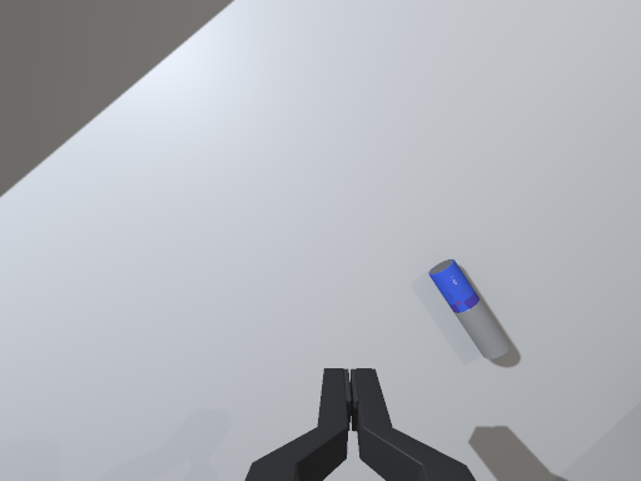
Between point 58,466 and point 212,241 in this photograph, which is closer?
point 212,241

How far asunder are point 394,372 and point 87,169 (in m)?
0.26

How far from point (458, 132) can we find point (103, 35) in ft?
0.81

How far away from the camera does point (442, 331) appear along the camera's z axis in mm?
226

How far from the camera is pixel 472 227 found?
21.7 cm

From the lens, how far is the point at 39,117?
0.24 metres

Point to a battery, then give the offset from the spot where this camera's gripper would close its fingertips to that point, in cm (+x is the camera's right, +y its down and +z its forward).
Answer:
(470, 310), offset (8.1, -1.2, 7.7)

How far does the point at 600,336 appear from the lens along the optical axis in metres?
0.22

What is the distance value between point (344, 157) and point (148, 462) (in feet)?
0.91

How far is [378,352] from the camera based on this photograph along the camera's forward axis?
0.763ft

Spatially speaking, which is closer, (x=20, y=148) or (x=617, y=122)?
(x=617, y=122)

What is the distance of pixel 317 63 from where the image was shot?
0.706ft

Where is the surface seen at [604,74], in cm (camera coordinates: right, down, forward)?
(17.0, -9.9, 20.0)

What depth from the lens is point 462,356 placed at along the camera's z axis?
0.23 metres

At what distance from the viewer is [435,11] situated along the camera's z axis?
0.673ft

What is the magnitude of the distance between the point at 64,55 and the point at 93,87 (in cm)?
2.9

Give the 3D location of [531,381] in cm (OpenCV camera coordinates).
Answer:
(14.2, 9.5, 22.4)

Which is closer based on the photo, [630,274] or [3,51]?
[630,274]
